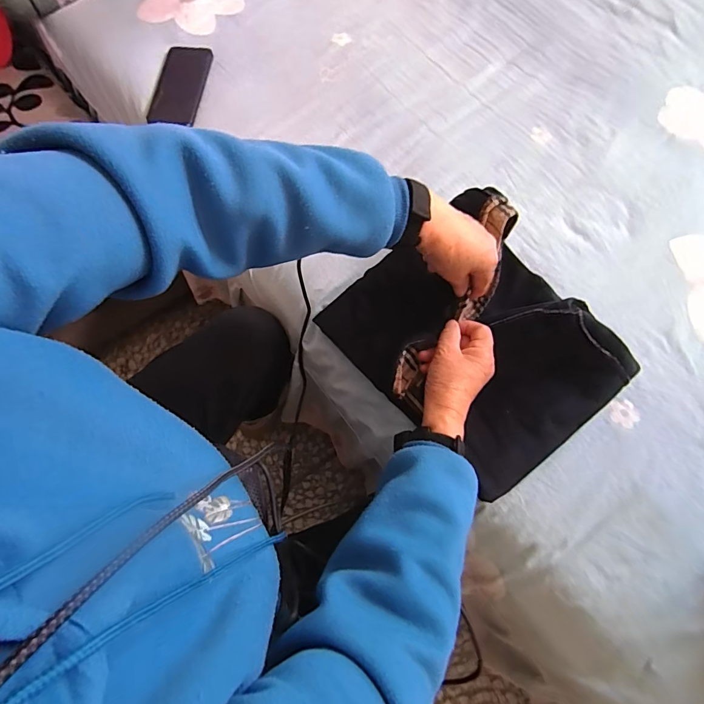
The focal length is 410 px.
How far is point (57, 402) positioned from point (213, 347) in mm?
342

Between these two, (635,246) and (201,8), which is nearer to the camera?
(635,246)

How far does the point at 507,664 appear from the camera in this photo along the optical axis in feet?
2.043

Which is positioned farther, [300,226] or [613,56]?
[613,56]

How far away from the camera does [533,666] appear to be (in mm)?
512

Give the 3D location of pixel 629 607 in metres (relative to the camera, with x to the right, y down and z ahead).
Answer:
(0.290, 0.267, 0.430)

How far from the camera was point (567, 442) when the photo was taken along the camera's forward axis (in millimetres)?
479

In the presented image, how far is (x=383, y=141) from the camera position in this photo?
64.7 cm

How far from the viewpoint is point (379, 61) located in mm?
729

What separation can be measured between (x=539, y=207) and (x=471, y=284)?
0.241 m

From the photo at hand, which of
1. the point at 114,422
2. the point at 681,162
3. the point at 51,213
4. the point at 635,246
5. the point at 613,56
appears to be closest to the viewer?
the point at 51,213

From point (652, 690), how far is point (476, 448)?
0.946 feet

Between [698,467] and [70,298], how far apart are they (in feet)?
2.048

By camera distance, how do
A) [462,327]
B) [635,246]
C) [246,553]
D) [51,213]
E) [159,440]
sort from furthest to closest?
[635,246] > [462,327] > [246,553] > [159,440] > [51,213]

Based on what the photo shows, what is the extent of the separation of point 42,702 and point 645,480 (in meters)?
0.546

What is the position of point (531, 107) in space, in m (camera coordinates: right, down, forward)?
(0.302, -0.413, 0.693)

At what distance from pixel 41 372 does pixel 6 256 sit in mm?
61

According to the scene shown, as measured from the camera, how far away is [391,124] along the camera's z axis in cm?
66.7

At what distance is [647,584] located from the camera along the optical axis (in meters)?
0.430

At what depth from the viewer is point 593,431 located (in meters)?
0.486

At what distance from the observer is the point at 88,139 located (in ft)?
0.797

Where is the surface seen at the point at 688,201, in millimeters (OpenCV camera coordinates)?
(509, -228, 622)

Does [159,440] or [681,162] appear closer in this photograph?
[159,440]
